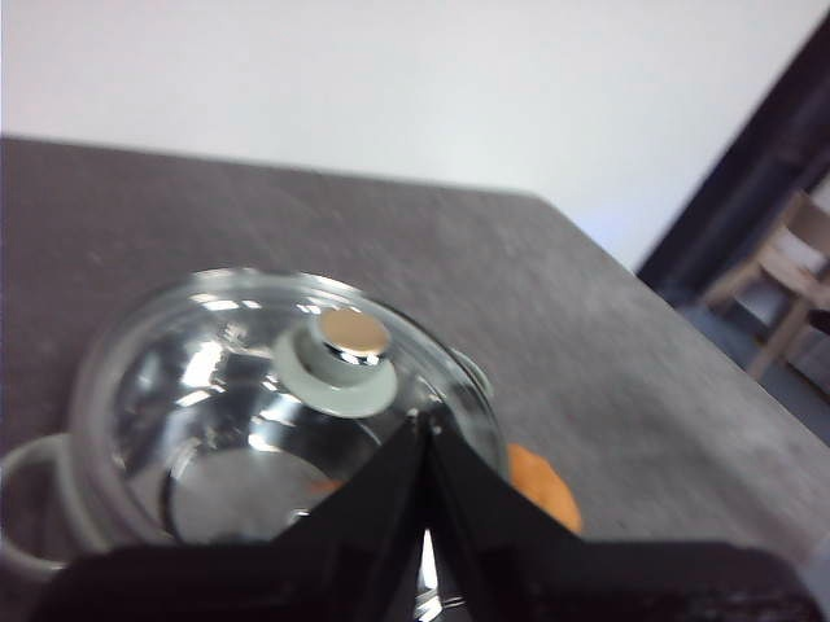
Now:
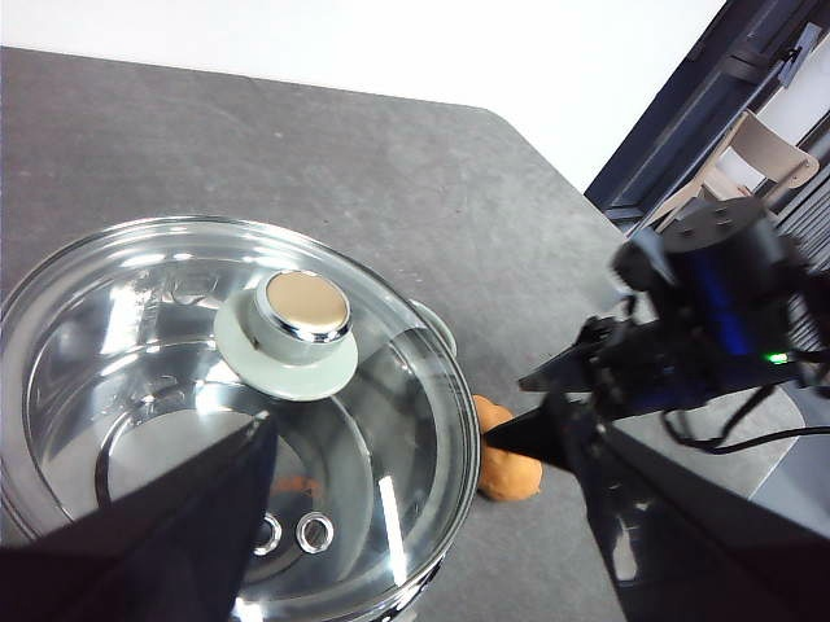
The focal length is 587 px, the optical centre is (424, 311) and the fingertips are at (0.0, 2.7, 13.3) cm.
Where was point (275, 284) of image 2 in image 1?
[326, 317]
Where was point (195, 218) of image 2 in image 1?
[260, 272]
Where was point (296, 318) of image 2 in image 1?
[344, 344]
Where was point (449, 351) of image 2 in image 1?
[484, 391]
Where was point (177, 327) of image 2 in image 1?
[237, 371]
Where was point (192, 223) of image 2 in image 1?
[257, 277]
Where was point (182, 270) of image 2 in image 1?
[245, 317]
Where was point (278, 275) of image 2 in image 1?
[329, 310]
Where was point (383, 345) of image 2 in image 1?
[415, 383]
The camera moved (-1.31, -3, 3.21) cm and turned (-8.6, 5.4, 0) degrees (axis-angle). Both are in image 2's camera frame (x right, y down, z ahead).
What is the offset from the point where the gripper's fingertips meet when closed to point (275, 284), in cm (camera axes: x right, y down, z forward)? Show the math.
Match in image 1: (326, 317)
Lens distortion: small
Without the rotation = (326, 317) rotated by (8.6, -5.4, 0) degrees = (267, 227)
Shift in y = 227 - 284 = -57 px
Pixels from centre = 227 - 311 = -84 px
Depth = (focal length * move down - pixels from centre * move ahead) / shift = (587 * (-3) - (-84) * 3.21) / (-57) = (-1761 - (-269.64)) / (-57) = -1491.36 / (-57) = 26.2 cm
Right of the camera = (x - centre x) * depth / focal length = (275 - 424) * 26.2 / 587 = -6.7 cm
Down from the camera = (y - centre y) * depth / focal length = (284 - 311) * 26.2 / 587 = -1.2 cm
Offset = (right, down, depth) - fingertips = (-6.7, -1.2, 26.2) - (0.0, 2.7, 13.3) = (-6.7, -3.9, 12.9) cm
Would the fingertips close on that exact spot? no
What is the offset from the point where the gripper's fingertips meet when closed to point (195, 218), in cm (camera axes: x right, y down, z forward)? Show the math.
Match in image 1: (260, 272)
Lens distortion: small
Without the rotation = (260, 272) rotated by (8.6, -5.4, 0) degrees = (194, 179)
Shift in y = 179 - 218 = -39 px
Pixels from centre = 179 - 311 = -132 px
Depth = (focal length * move down - pixels from centre * move ahead) / shift = (587 * (-3) - (-132) * 3.21) / (-39) = (-1761 - (-423.72)) / (-39) = -1337.28 / (-39) = 34.3 cm
Right of the camera = (x - centre x) * depth / focal length = (195 - 424) * 34.3 / 587 = -13.4 cm
Down from the camera = (y - centre y) * depth / focal length = (218 - 311) * 34.3 / 587 = -5.4 cm
Offset = (right, down, depth) - fingertips = (-13.4, -5.4, 34.3) - (0.0, 2.7, 13.3) = (-13.4, -8.1, 21.0) cm
Would the fingertips close on that exact spot? no
